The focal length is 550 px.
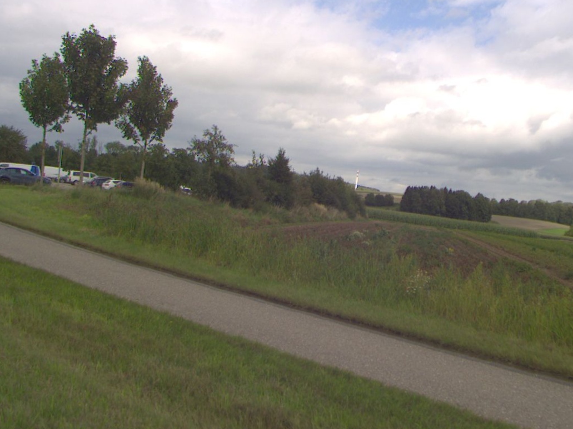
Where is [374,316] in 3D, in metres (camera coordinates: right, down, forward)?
(1.41, 1.54, 8.54)

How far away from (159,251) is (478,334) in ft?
27.2

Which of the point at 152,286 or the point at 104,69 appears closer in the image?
the point at 152,286

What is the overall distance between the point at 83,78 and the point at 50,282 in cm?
1713

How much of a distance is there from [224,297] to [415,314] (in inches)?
126

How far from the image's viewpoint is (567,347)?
7.50m

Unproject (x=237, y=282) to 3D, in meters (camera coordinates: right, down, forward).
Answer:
(-0.90, 1.23, 10.49)

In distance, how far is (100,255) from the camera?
13.0m

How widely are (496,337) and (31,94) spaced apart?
93.6 feet

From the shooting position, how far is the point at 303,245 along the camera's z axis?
12709 mm

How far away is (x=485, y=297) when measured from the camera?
8.68 metres

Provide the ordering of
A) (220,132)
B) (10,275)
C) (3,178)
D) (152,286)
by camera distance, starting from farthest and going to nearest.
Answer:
(3,178)
(220,132)
(152,286)
(10,275)

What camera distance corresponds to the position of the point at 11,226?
1702cm

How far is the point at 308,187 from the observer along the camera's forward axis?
241 feet

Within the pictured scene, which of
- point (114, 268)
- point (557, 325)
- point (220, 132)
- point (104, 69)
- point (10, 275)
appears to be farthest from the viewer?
point (220, 132)

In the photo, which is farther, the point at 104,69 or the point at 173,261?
the point at 104,69

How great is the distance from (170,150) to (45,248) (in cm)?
4405

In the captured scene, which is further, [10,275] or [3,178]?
[3,178]

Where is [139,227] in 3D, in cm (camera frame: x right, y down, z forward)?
(-402, 36, 1568)

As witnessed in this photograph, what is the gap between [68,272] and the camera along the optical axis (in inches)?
396

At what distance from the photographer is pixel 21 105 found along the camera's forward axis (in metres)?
29.6

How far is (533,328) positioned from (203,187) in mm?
31069

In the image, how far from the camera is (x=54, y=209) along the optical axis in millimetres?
21507
